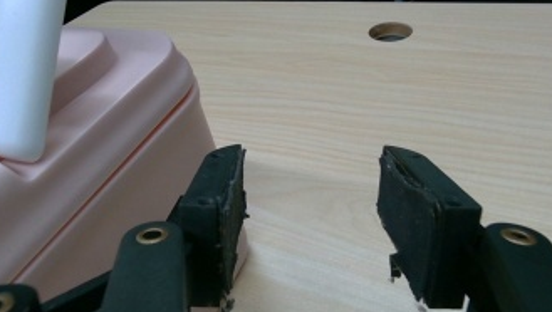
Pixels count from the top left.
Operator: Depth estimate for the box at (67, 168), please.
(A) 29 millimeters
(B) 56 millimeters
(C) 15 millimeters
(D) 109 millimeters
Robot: (D) 109 millimeters
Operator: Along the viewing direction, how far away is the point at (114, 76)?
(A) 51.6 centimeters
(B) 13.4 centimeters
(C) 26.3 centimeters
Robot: (B) 13.4 centimeters
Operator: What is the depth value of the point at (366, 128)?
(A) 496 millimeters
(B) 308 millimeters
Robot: (B) 308 millimeters
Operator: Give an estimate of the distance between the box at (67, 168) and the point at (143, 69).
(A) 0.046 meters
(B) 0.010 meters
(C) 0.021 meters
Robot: (A) 0.046 meters
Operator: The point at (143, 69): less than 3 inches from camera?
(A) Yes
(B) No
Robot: (B) No
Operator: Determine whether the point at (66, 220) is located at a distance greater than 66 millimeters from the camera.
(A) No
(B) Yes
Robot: (B) Yes
